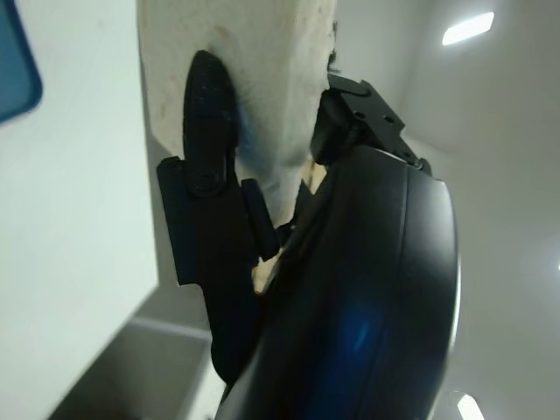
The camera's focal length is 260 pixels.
Question: Could you estimate how far the surface at <38, 268> is from the camera?
Answer: 0.334 m.

Question: What's the depth to the surface at <131, 223>?
Answer: 0.496 m.

Question: Is the surface at <388, 24> or is the surface at <45, 88> the farther one from the camera?
Answer: The surface at <388, 24>.

